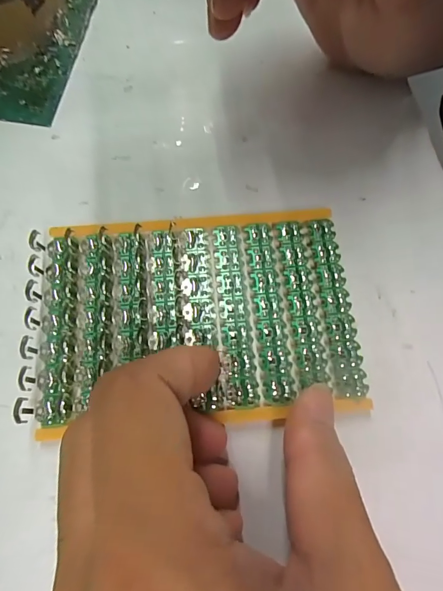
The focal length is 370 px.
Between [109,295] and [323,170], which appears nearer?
[109,295]

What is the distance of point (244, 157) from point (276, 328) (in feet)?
0.285

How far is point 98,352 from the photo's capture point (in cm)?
14.1

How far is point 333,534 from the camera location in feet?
0.291

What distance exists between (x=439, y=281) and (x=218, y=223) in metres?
0.097

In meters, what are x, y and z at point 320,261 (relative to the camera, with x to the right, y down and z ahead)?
(0.041, -0.014, 0.156)

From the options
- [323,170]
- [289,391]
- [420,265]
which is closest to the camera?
[289,391]

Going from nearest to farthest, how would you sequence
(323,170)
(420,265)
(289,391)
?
1. (289,391)
2. (420,265)
3. (323,170)

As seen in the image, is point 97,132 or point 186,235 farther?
point 97,132

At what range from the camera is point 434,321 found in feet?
0.501

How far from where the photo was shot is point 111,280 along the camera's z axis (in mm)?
151

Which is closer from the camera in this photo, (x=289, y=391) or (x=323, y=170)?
(x=289, y=391)

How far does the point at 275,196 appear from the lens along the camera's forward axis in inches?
6.74

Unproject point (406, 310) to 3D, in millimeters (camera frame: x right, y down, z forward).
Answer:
(77, 6, 154)

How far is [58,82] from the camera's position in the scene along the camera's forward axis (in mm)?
190

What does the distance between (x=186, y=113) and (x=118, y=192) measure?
0.055 metres

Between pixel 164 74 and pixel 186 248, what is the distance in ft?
0.349

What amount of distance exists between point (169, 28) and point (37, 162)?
107 mm

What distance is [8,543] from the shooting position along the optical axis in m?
0.126

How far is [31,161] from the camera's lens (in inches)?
6.98

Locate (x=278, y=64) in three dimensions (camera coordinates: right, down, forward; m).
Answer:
(0.031, -0.126, 0.203)

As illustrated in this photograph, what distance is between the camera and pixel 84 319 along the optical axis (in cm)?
14.6

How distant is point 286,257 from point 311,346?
0.039 meters
